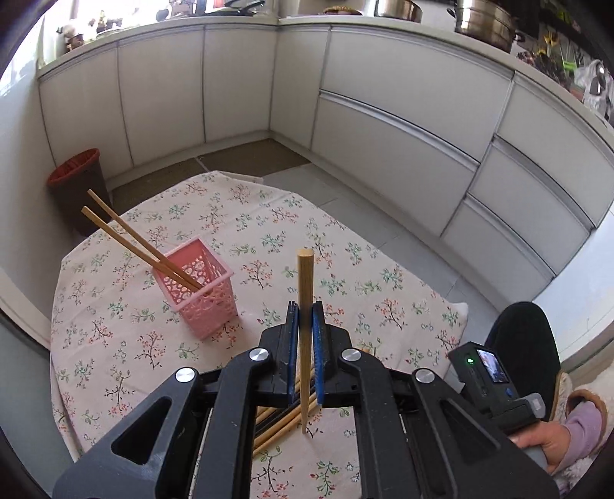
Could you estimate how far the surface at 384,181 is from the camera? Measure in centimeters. 86.6
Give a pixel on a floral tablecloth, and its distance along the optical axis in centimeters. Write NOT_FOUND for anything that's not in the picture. 268,230, 43.5 centimetres
